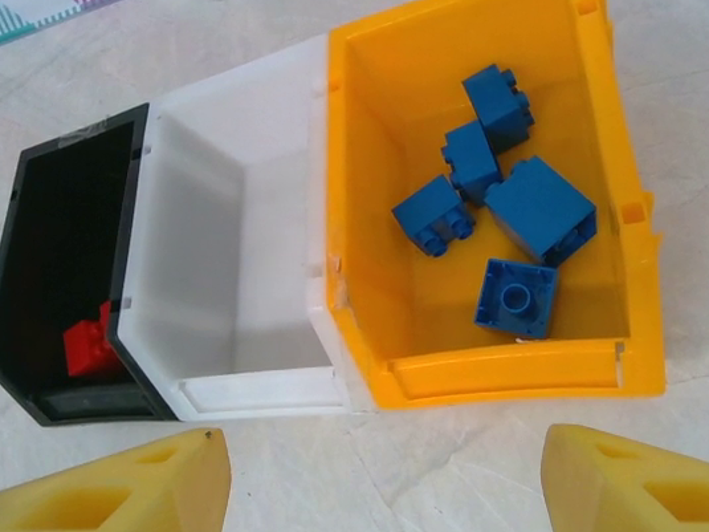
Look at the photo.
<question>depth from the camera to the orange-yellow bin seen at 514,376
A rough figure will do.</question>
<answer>21 centimetres from the camera.</answer>
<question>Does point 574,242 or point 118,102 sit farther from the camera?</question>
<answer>That would be point 118,102.</answer>
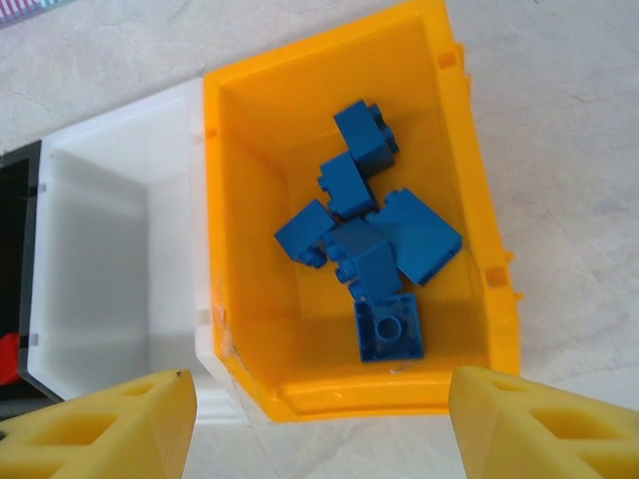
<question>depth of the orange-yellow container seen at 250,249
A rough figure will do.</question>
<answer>19 centimetres from the camera.</answer>
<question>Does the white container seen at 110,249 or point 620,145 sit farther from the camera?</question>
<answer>That would be the white container seen at 110,249.</answer>
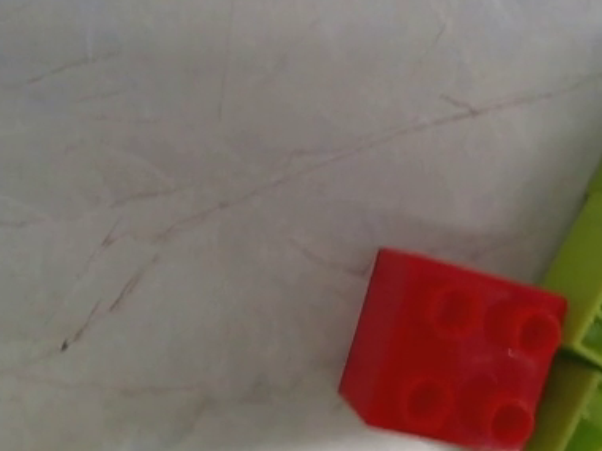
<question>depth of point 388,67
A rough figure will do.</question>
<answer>12 centimetres from the camera.</answer>
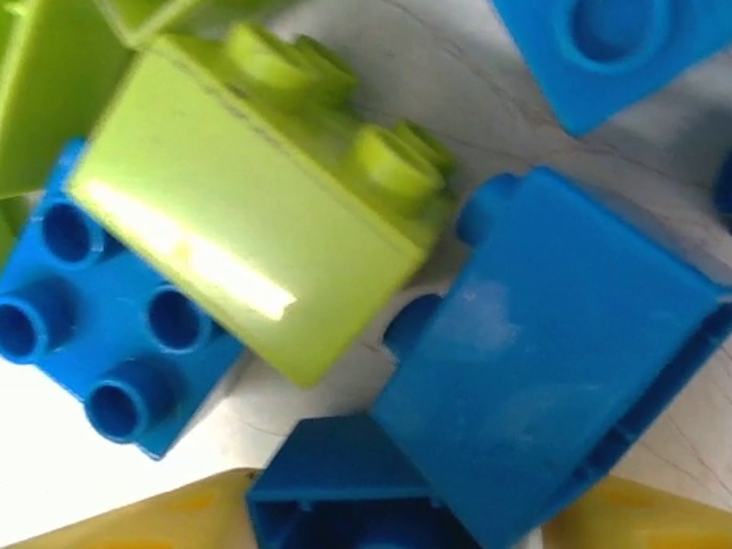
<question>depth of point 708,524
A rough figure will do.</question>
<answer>7 centimetres from the camera.</answer>
